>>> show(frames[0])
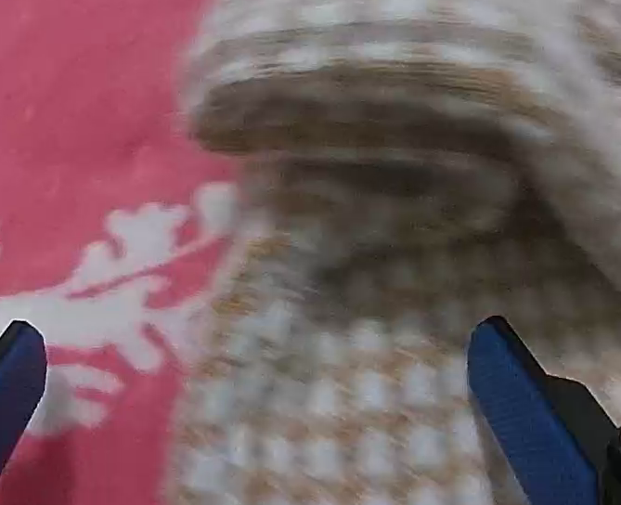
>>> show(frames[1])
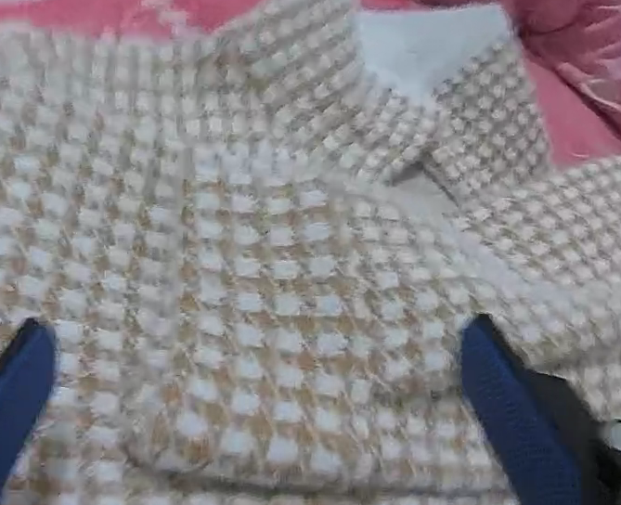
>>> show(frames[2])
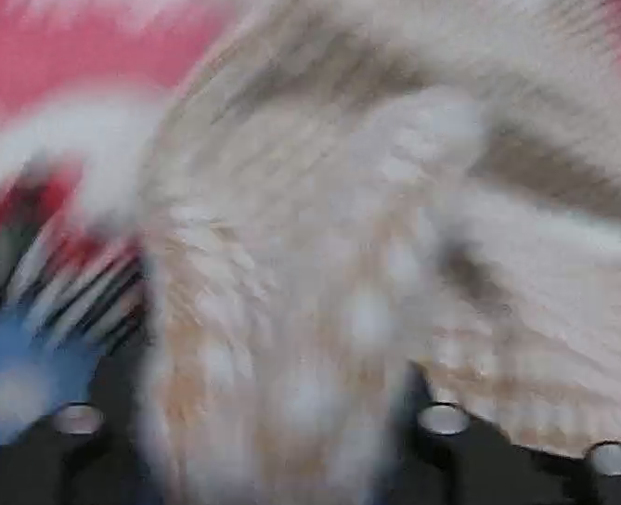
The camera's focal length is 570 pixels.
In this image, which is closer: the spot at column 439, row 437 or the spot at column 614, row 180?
the spot at column 439, row 437
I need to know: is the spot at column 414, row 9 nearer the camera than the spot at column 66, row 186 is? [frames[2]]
no
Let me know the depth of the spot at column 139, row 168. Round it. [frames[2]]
The spot at column 139, row 168 sits about 0.18 m away.
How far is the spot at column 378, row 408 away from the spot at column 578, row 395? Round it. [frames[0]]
Around 0.04 m.
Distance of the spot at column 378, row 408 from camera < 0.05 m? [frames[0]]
no
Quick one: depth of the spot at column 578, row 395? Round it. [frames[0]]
It's roughly 0.09 m from the lens.
